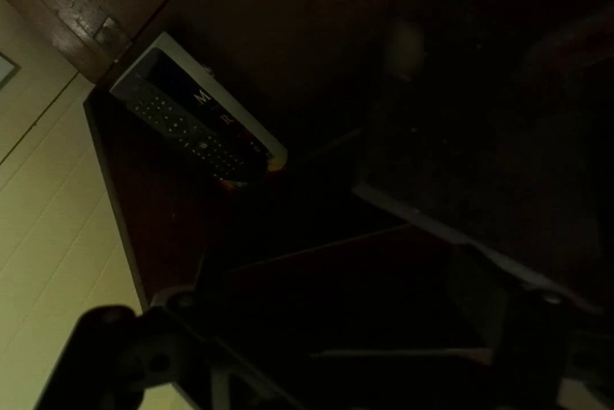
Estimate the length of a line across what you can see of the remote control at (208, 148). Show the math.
Physical size ≈ 16.4 cm
Edges: (129, 92), (251, 179)
Size in pixels = √((251 - 129)² + (179 - 92)²) = 150 px
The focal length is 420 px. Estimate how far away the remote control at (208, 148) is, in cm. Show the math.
Depth = focal length · physical size / size in pixels = 420 · 16.4 / 150 = 45.9 cm
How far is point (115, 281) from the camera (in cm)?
93.2
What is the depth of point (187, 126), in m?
0.448
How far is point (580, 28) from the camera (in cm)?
32.2
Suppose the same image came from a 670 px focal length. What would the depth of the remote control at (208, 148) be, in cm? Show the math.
Depth = focal length · physical size / size in pixels = 670 · 16.4 / 150 = 73.3 cm
